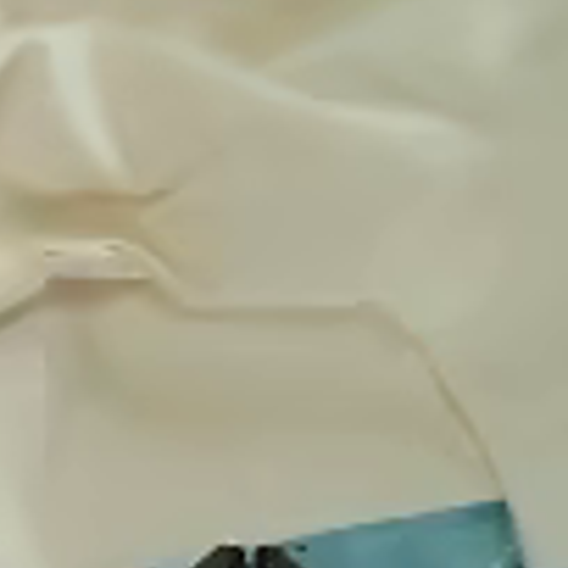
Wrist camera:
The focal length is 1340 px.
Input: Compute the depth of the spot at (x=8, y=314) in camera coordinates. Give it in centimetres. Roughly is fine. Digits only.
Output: 35
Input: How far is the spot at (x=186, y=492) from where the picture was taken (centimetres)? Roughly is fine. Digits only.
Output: 40
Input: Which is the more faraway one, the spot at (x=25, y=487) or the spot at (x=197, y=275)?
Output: spot at (x=197, y=275)
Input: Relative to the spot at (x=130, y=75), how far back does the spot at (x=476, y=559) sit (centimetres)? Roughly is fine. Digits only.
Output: 24
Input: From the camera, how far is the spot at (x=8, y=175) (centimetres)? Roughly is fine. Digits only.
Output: 35
